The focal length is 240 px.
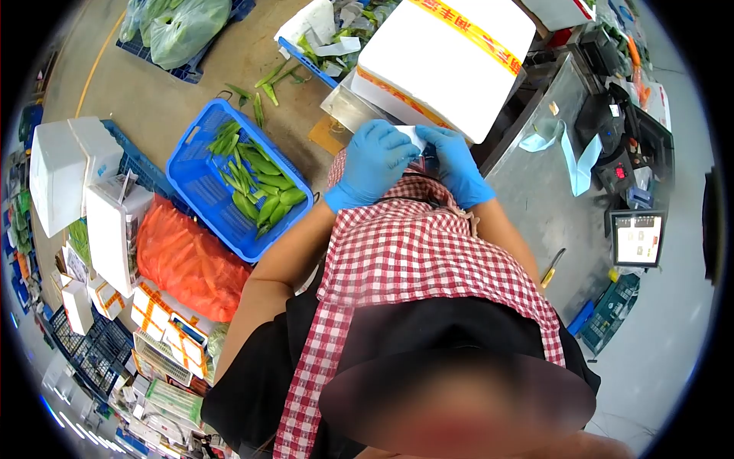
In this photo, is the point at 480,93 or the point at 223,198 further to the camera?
the point at 223,198

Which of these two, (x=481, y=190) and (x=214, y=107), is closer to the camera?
(x=481, y=190)

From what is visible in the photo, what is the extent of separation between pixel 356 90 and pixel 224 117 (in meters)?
0.826

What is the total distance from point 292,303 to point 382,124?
243 millimetres

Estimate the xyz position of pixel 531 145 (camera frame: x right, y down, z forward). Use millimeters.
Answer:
(480, -232, 511)

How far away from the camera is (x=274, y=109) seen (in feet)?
3.664

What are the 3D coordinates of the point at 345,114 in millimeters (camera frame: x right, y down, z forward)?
(-58, -387, 742)

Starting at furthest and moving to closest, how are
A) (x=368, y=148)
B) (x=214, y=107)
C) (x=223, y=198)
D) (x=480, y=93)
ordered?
(x=223, y=198), (x=214, y=107), (x=480, y=93), (x=368, y=148)

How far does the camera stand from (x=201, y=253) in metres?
0.958

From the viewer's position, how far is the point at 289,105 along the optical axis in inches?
44.19

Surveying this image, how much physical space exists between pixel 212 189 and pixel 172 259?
44.8cm

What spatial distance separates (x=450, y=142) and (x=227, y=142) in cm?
124.6

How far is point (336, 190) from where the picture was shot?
316mm

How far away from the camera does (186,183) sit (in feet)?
3.120

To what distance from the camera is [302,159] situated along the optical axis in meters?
1.242

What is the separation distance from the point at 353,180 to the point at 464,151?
16.3 cm

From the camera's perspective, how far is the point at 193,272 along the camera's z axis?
92.9 centimetres

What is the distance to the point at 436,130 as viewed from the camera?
1.045 ft

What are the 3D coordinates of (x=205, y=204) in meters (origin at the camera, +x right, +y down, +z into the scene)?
(-0.801, -0.119, 1.009)

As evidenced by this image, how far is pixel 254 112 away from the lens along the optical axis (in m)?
1.086

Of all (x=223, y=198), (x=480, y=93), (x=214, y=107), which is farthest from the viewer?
(x=223, y=198)

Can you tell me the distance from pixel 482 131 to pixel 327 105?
0.521m

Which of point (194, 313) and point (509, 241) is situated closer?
point (509, 241)
